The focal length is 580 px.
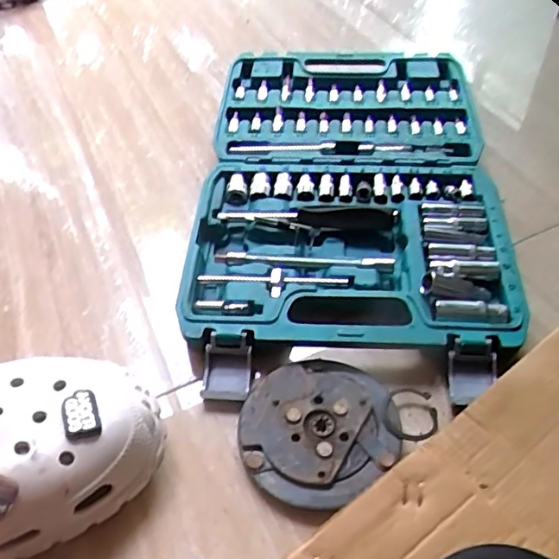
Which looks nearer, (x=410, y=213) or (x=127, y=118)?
(x=410, y=213)

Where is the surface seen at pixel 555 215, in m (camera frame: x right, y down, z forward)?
(0.240, -0.056, 0.501)

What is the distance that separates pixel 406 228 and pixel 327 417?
0.181m

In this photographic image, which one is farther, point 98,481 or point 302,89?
point 302,89

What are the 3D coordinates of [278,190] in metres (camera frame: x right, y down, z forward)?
(-0.001, -0.077, 0.505)

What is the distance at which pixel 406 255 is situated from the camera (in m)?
0.457

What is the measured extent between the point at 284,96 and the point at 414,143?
0.151 meters

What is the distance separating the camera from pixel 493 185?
50.4cm

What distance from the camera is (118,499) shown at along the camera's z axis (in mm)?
334

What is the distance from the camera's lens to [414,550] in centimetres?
31.2

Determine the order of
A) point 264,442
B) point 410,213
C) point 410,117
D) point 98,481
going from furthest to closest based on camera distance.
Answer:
point 410,117
point 410,213
point 264,442
point 98,481

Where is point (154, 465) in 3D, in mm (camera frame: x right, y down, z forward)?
(-75, 111, 347)

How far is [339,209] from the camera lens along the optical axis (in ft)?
1.596

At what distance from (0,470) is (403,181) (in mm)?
376

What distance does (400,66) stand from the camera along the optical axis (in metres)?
0.670

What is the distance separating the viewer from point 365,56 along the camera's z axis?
65.2 centimetres

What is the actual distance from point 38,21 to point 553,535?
2.676ft

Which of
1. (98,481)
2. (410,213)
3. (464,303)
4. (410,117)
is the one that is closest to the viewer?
(98,481)

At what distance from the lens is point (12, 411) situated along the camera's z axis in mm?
329

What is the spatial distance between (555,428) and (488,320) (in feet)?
0.274

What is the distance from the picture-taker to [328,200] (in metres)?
0.502

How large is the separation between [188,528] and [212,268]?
0.196 metres

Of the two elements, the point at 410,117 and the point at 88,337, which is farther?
the point at 410,117
